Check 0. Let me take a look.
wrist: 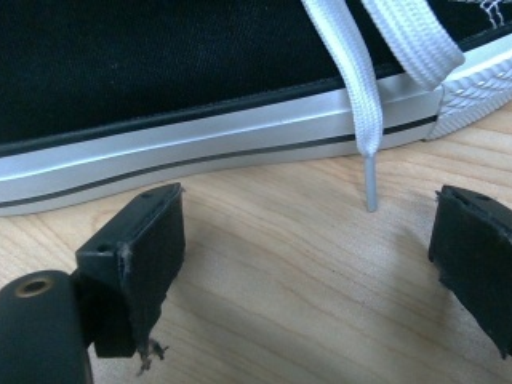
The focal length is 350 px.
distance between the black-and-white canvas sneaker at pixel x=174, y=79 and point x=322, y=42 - 3.9 cm.
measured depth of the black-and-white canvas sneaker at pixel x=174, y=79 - 8.8 cm.
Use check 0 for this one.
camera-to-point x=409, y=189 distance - 11.3 cm.
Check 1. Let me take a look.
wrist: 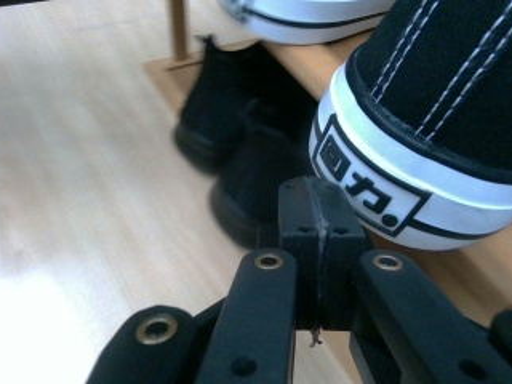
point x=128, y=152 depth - 36.3 cm.
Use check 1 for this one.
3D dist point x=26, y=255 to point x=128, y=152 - 13.0 cm.
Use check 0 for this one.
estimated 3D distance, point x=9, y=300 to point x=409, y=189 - 10.8 cm.
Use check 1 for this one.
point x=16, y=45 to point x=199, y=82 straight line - 29.5 cm.
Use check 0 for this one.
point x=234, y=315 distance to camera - 9.7 cm.
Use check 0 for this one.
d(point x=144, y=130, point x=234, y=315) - 5.6 cm.
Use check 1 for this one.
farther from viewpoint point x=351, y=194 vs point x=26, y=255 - Point x=26, y=255.
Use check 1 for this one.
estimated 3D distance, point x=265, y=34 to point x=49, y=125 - 29.8 cm.
